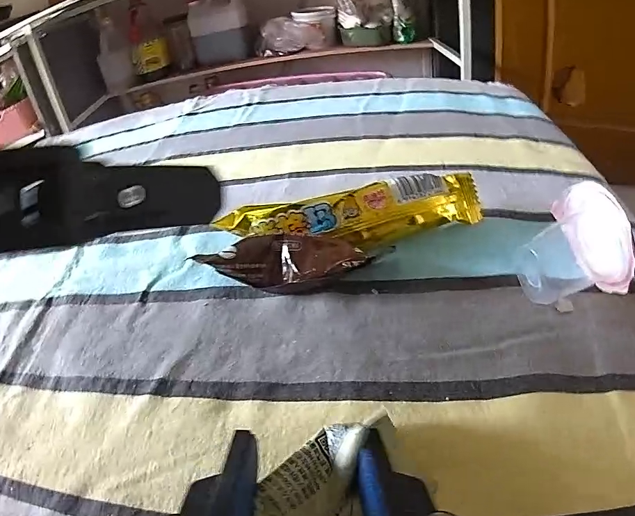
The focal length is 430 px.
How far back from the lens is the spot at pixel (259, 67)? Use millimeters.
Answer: 1164mm
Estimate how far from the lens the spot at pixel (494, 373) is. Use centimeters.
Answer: 13.6cm
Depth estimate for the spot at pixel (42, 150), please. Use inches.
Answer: 2.5in
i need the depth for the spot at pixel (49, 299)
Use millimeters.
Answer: 203mm
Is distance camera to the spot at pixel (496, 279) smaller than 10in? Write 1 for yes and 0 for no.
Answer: 1
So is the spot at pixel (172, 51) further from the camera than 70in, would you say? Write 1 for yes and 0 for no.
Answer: 0
